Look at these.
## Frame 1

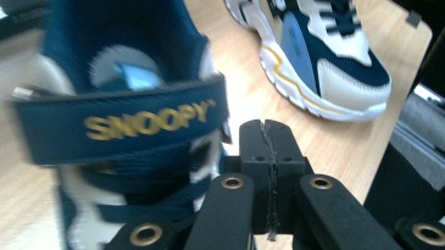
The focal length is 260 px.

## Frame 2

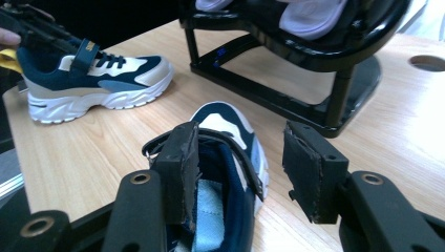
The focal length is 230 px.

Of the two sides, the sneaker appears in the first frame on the right.
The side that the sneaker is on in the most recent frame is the left.
